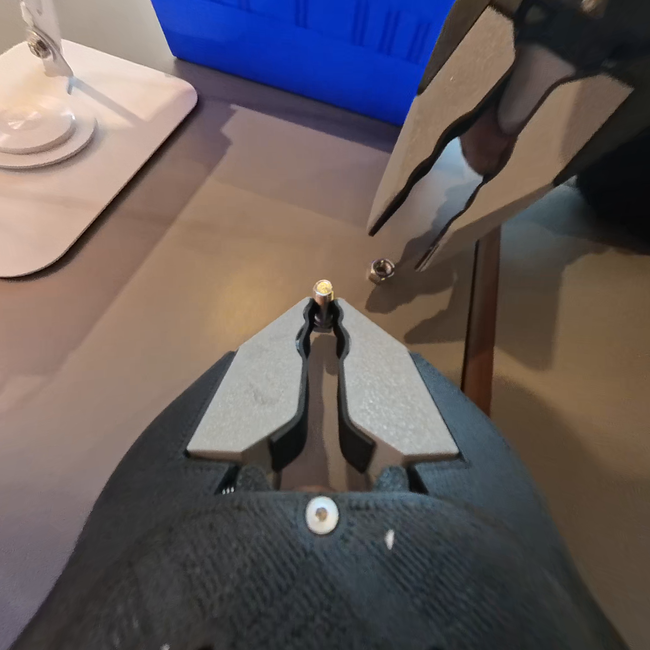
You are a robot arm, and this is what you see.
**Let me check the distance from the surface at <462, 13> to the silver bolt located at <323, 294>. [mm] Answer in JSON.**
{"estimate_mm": 137}

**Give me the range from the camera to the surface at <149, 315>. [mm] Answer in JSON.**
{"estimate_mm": 171}

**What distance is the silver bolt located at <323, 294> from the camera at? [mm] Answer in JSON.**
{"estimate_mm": 126}

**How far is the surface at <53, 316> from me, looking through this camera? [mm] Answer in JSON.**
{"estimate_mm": 164}

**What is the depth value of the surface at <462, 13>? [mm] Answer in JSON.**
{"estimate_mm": 119}

